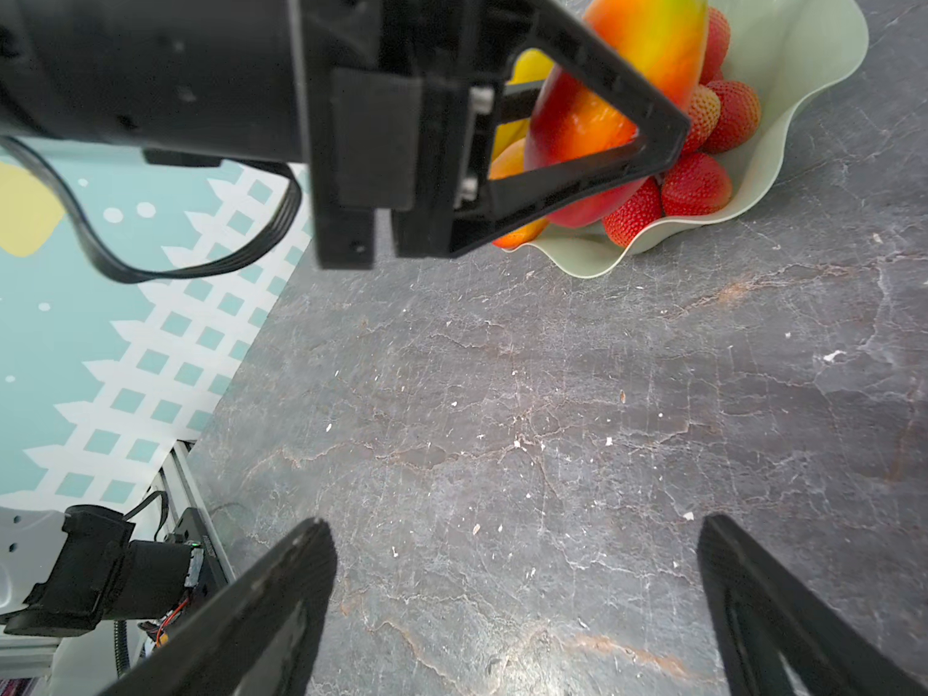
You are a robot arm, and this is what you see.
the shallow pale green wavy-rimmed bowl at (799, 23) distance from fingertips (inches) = 11.0
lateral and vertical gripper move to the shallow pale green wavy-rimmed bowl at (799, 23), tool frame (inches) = 5.9 right, then 4.7 up
